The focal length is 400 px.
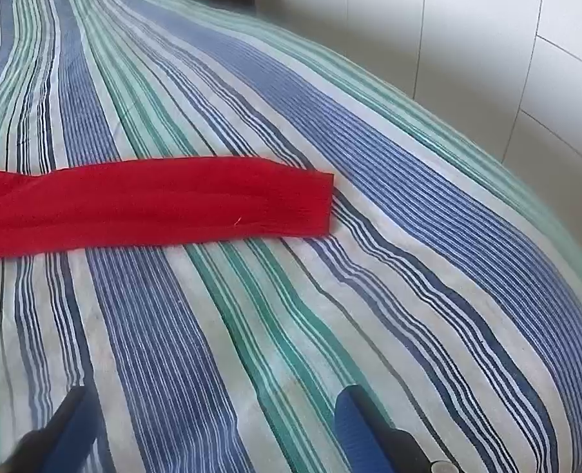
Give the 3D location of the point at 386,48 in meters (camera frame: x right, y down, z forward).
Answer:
(0.353, -0.651, 1.261)

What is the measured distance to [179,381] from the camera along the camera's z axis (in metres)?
0.195

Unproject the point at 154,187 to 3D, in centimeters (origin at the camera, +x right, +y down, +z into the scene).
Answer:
(-10.6, -4.0, 30.1)

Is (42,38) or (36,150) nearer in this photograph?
(36,150)

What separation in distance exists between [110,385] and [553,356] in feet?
0.794

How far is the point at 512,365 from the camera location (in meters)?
0.175

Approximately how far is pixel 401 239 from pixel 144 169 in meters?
0.209

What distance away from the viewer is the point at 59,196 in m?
0.299

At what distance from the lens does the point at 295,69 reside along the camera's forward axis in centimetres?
41.7

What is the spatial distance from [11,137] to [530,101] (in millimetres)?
1082

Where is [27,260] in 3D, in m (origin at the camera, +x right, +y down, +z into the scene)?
(-0.200, 0.013, 0.259)

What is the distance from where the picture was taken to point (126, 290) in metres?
0.240

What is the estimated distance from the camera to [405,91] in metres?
1.271

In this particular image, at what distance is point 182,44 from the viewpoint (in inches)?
21.41

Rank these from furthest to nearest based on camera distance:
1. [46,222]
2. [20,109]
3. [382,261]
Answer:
[20,109], [46,222], [382,261]

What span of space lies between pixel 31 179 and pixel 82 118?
113mm

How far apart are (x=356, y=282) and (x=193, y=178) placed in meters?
0.152

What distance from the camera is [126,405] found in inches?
7.18

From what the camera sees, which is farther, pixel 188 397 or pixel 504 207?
pixel 504 207

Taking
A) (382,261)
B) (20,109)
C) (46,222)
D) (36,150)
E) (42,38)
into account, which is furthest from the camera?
(42,38)

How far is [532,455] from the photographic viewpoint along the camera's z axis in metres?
0.142

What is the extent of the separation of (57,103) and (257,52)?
27.1 centimetres

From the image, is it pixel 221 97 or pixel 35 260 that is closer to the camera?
pixel 35 260
